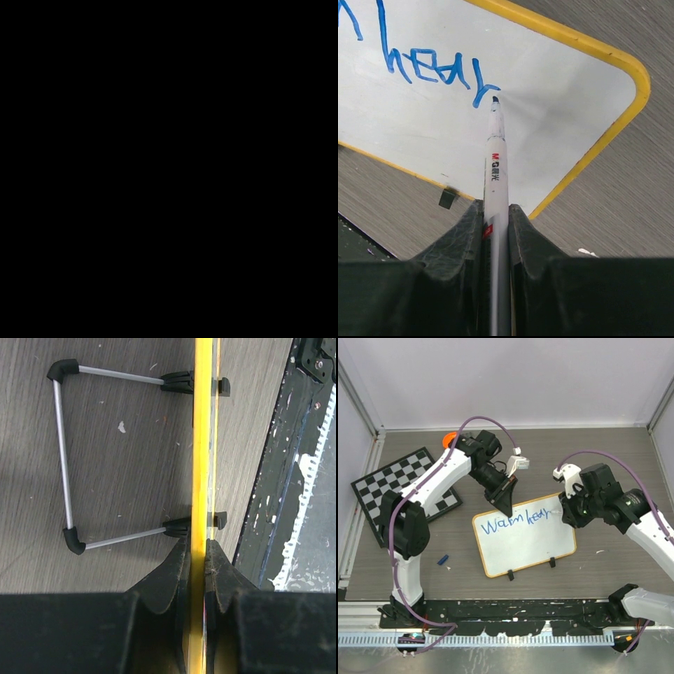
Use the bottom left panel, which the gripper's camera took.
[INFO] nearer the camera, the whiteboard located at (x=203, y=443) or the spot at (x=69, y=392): the whiteboard located at (x=203, y=443)
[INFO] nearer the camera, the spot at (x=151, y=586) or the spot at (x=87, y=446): the spot at (x=151, y=586)
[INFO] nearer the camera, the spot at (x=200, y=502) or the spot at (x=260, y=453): the spot at (x=200, y=502)
